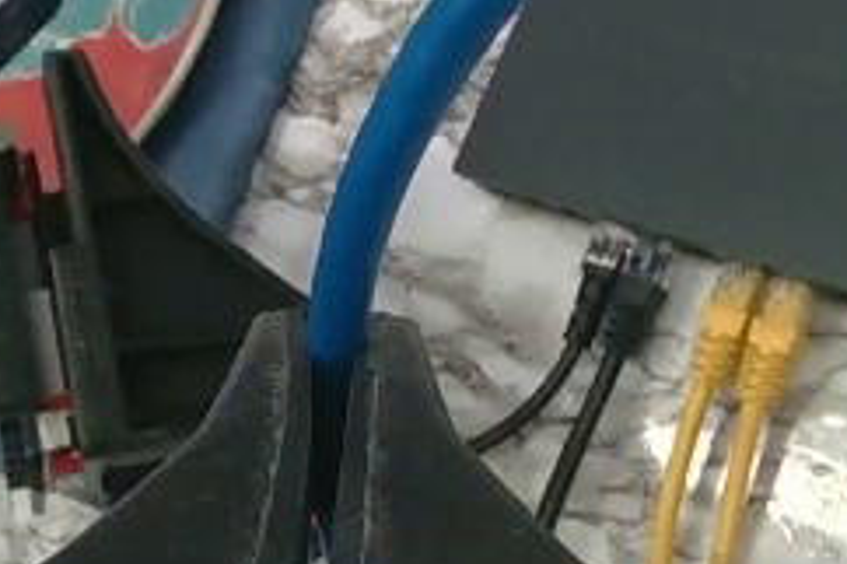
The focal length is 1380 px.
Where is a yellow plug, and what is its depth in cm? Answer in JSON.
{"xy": [785, 313], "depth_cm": 36.1}
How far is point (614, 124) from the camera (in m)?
0.400
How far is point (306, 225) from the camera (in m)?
0.490
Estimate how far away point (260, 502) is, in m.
0.094
